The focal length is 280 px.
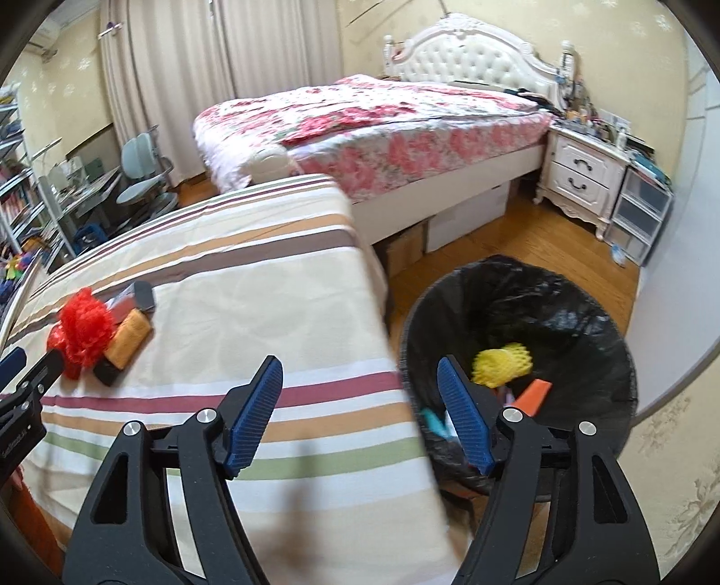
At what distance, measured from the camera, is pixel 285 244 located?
0.25 meters

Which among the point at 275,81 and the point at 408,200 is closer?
the point at 408,200

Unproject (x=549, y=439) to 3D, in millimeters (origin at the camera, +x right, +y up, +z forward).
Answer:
(61, -48, 64)

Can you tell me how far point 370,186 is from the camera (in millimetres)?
738

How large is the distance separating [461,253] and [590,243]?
0.89 metres

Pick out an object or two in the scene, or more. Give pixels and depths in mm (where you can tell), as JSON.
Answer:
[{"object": "orange sponge-like block", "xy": [128, 344], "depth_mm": 157}, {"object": "red bag", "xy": [86, 331]}, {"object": "white nightstand", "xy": [581, 176], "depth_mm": 1122}, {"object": "black-lined trash bin", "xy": [573, 345], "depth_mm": 260}]

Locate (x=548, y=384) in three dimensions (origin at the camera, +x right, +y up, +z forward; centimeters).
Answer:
(23.2, -11.7, 27.2)

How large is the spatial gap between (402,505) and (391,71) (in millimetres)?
3142

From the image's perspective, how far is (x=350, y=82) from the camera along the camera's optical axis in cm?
185.9

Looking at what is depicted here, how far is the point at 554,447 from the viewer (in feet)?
0.20

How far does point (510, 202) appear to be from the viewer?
1492mm

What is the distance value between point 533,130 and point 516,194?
55.1 centimetres

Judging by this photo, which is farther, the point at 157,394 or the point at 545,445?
the point at 157,394

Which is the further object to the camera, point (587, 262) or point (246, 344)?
point (587, 262)

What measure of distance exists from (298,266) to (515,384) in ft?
0.99

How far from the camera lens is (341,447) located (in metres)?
0.12

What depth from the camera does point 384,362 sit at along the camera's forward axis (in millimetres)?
161

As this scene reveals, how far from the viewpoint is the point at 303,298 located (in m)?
0.20
